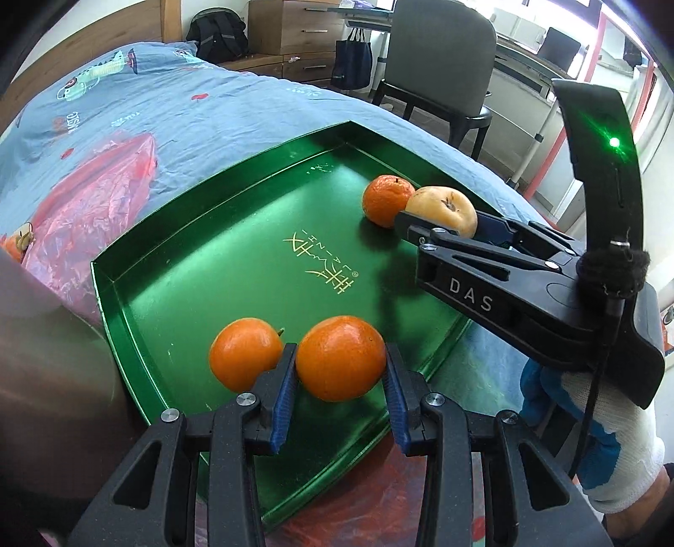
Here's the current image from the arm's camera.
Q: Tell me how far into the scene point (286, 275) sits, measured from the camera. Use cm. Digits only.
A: 18.1
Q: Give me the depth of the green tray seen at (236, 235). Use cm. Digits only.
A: 19.5
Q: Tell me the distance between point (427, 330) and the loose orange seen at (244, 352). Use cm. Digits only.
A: 11.9
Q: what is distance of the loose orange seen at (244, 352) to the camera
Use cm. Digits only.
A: 11.6
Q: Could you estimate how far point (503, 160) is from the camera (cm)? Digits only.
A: 117.9
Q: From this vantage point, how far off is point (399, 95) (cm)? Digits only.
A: 78.7
